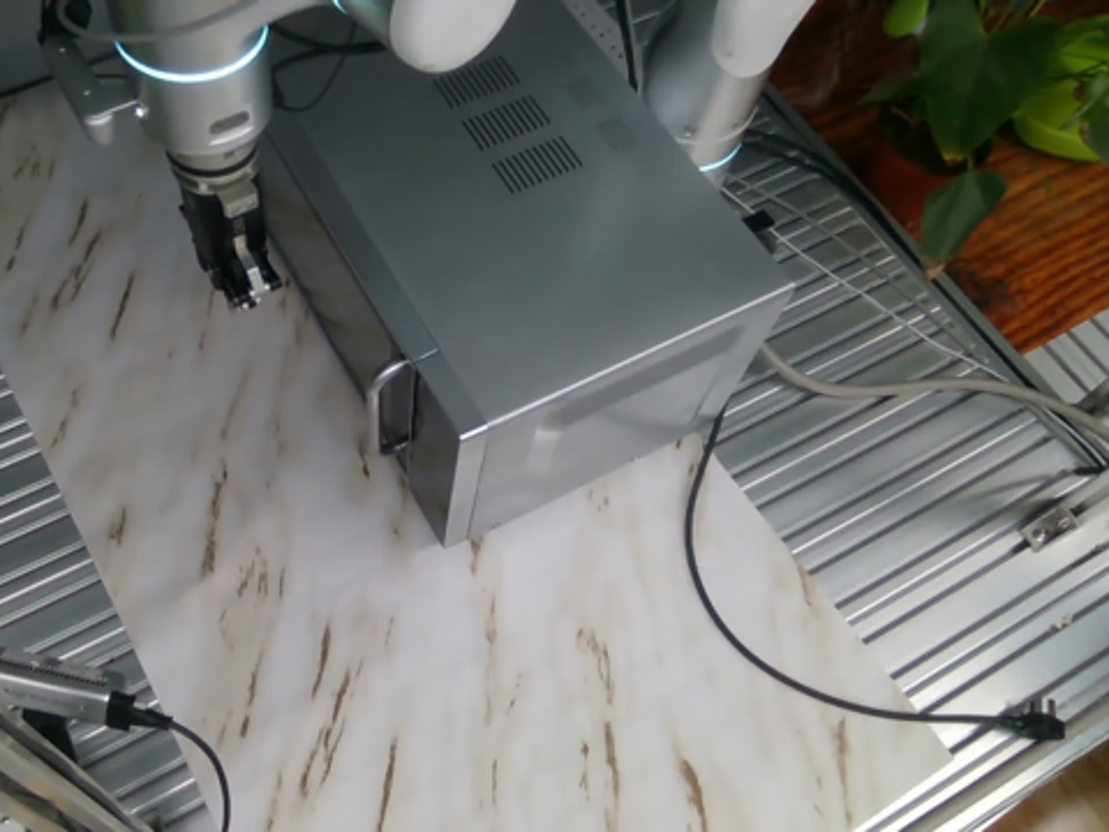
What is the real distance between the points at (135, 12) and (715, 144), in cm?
62.0
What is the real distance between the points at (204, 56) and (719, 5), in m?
0.462
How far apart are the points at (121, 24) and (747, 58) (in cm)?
56.5
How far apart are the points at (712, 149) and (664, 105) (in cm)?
7.3
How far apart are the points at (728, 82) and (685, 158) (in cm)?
10.4
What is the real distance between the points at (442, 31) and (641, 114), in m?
0.481
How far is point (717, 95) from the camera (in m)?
0.988
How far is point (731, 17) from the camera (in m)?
0.891
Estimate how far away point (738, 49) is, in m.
0.932
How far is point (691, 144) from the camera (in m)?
1.046
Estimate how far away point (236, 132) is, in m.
0.737
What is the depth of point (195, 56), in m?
0.666
